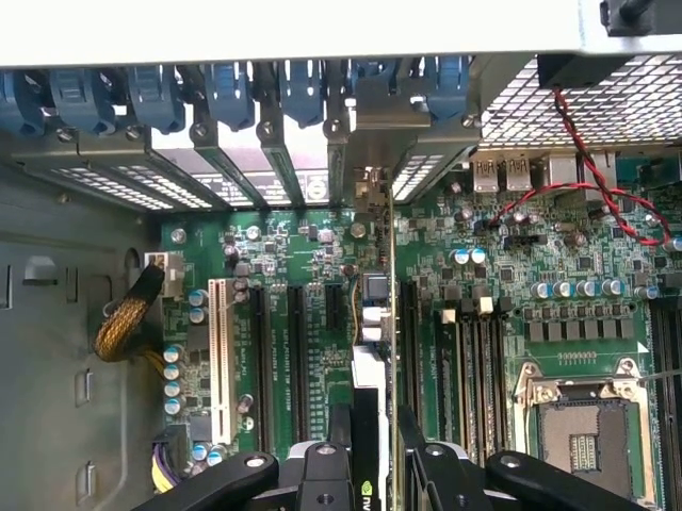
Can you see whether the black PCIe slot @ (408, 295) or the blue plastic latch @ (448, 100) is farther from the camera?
The black PCIe slot is farther.
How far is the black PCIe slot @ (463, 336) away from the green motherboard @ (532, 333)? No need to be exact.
They're about 39 mm apart.
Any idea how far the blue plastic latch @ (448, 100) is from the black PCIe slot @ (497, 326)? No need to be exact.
They're about 153 mm apart.
